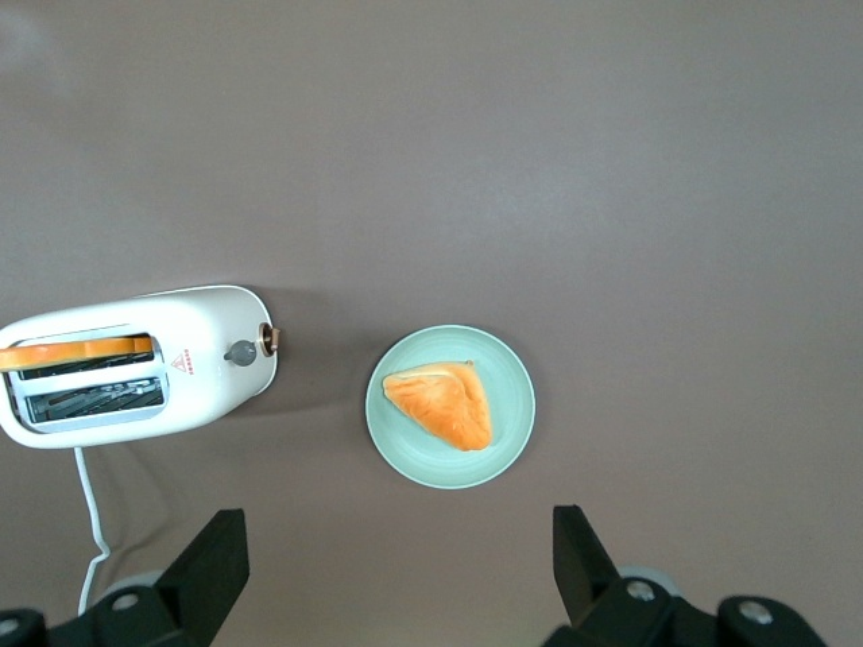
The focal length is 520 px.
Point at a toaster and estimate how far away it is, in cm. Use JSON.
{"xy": [205, 360], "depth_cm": 47.0}
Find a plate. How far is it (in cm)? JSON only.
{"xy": [418, 454], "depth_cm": 63.3}
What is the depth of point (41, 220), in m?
0.616
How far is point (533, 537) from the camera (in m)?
0.653
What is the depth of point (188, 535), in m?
0.659
